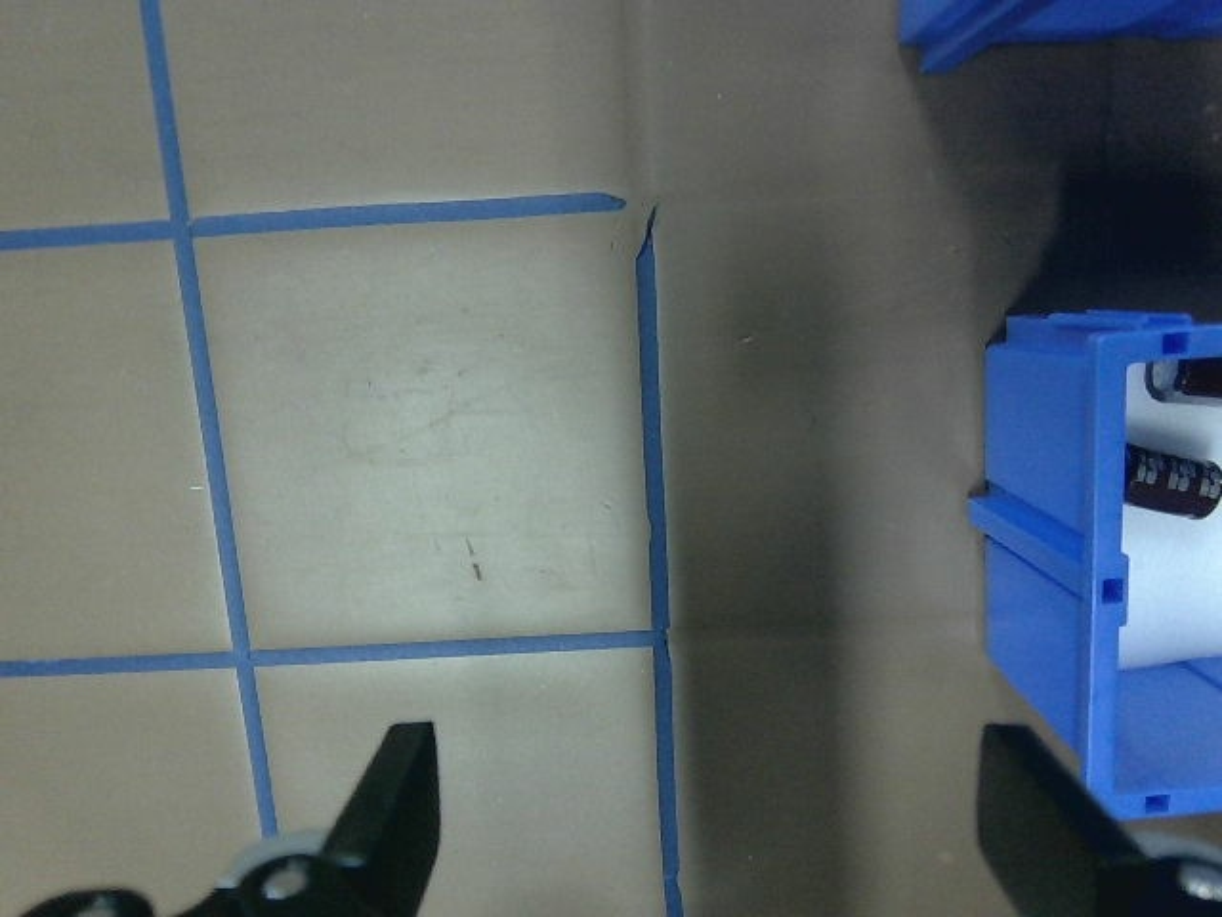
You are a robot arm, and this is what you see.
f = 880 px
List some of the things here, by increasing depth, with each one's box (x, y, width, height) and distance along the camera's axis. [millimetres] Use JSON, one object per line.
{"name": "blue plastic bin", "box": [970, 311, 252, 507], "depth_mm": 423}
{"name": "black cylindrical capacitor", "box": [1125, 443, 97, 77], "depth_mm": 447}

